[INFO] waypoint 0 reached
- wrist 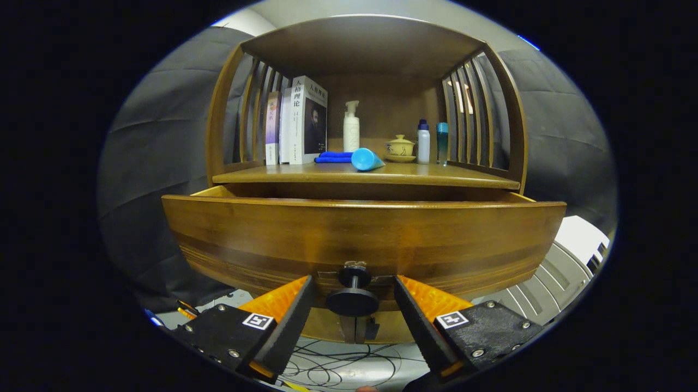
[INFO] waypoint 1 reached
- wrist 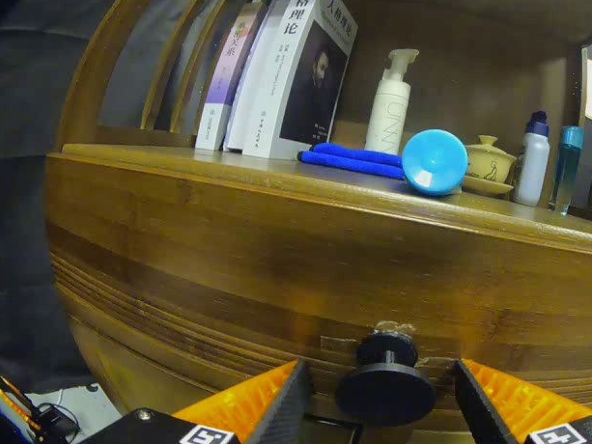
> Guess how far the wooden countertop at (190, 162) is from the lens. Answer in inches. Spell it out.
Six inches
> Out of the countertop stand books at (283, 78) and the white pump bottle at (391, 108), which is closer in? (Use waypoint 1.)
The countertop stand books
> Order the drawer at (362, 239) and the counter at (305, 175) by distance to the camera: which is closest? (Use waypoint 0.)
The drawer
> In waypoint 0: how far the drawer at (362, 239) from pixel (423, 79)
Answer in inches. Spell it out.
Twenty-six inches
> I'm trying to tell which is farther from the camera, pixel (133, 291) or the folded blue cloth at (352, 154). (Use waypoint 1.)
The folded blue cloth at (352, 154)
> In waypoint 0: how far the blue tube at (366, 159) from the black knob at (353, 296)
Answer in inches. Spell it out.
Seven inches
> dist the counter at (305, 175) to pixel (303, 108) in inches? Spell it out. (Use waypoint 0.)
Ten inches
